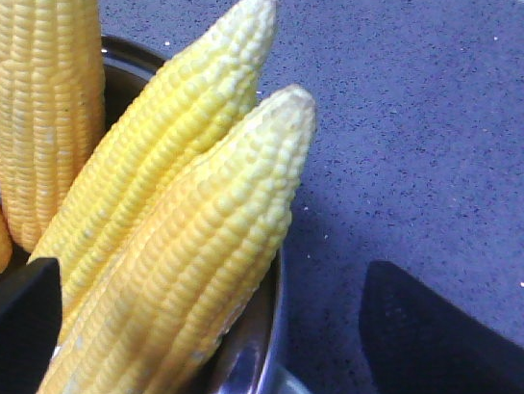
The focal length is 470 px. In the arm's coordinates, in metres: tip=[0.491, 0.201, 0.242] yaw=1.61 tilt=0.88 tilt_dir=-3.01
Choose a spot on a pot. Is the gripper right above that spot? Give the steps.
Pot: at (245, 382)
Where the gripper would land: (230, 324)
Offset right in the picture ~ 0.003 m
Offset up in the picture ~ -0.015 m
Picture right, in the arm's axes = (cos(yaw), sin(yaw)) = (cos(1.61), sin(1.61)) = (-0.039, 0.999)
Picture up, in the arm's axes = (-sin(yaw), cos(yaw)) = (-0.999, -0.039)
Move = offset right * picture right + offset up * picture up = 0.003 * (-0.039, 0.999) + (-0.015) * (-0.999, -0.039) = (0.015, 0.004) m
New position = tip + move = (0.491, 0.201) + (0.015, 0.004) = (0.506, 0.205) m
Distance to move = sqrt(0.015**2 + 0.004**2) = 0.016 m
Lined up (within 0.02 m)? 0.016 < 0.02, so yes
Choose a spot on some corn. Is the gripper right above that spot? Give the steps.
Corn: at (44, 28)
Where the gripper would land: (230, 324)
Offset right in the picture ~ -0.067 m
Offset up in the picture ~ 0.102 m
Picture right, in the arm's axes = (cos(yaw), sin(yaw)) = (cos(1.61), sin(1.61)) = (-0.039, 0.999)
Picture up, in the arm's axes = (-sin(yaw), cos(yaw)) = (-0.999, -0.039)
Move = offset right * picture right + offset up * picture up = -0.067 * (-0.039, 0.999) + 0.102 * (-0.999, -0.039) = (-0.099, -0.071) m
New position = tip + move = (0.491, 0.201) + (-0.099, -0.071) = (0.392, 0.130) m
Distance to move = sqrt((-0.099)**2 + (-0.071)**2) = 0.122 m
Lined up (within 0.02 m)? 0.122 >= 0.02, so no
